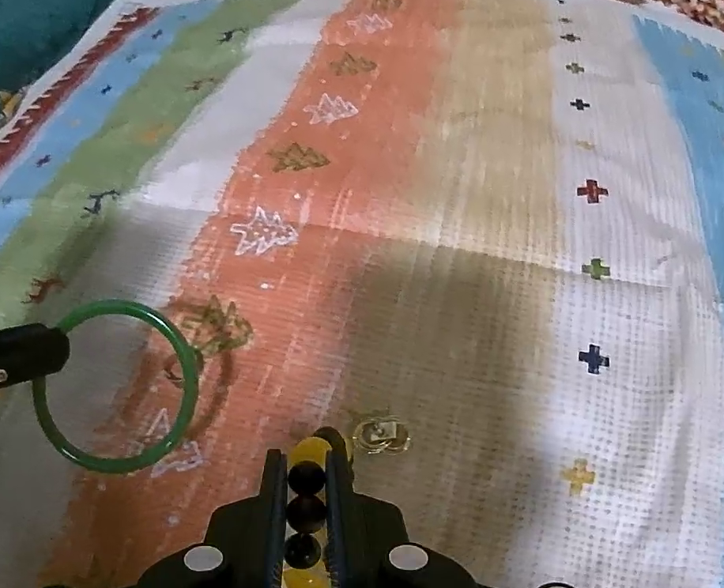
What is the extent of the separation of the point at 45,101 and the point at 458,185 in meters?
0.503

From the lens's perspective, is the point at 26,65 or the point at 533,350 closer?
the point at 533,350

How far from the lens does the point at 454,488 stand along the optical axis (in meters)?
0.191

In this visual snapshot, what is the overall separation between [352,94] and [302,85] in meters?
0.047

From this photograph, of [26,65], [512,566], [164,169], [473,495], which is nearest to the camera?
[512,566]

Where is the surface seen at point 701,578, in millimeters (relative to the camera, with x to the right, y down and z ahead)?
(155, 116, 147)

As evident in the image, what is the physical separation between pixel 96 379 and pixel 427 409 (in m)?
0.178

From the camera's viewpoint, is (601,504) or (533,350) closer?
(601,504)

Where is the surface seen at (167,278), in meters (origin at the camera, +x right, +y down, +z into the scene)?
(-0.114, -0.011, 0.273)

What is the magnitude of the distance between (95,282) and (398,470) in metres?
0.220

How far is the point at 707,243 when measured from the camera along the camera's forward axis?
0.814ft

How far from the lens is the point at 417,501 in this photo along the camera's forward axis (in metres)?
0.189

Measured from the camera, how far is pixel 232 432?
0.704ft

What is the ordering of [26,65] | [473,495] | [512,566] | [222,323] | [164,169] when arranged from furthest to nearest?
[26,65] > [164,169] > [222,323] > [473,495] > [512,566]

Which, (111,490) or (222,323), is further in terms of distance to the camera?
(222,323)

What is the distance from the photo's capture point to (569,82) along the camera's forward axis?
1.164 feet

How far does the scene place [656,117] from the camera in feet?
1.062

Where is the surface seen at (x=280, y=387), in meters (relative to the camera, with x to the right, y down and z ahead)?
(-0.039, 0.044, 0.226)

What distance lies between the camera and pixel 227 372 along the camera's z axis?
0.765ft

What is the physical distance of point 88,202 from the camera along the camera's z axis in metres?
0.327

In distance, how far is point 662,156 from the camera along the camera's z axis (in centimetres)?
29.6

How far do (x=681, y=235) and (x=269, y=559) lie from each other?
29.2cm

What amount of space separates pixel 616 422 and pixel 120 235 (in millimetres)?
315
